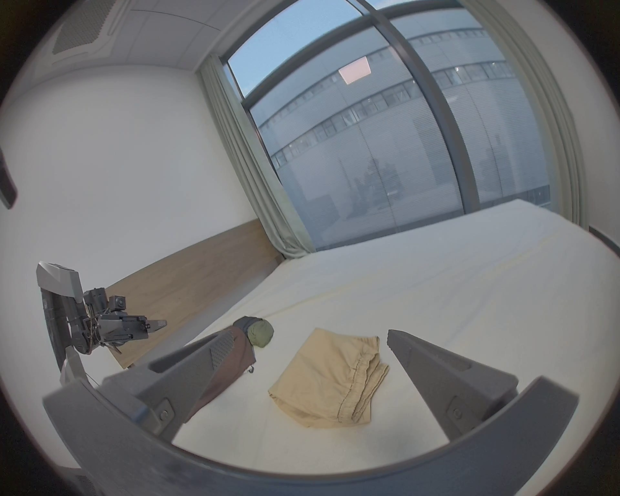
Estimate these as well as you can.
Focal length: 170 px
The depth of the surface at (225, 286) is 1078 mm.
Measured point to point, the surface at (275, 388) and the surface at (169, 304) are 838 mm apart.
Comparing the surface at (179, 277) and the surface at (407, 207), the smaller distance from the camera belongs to the surface at (179, 277).
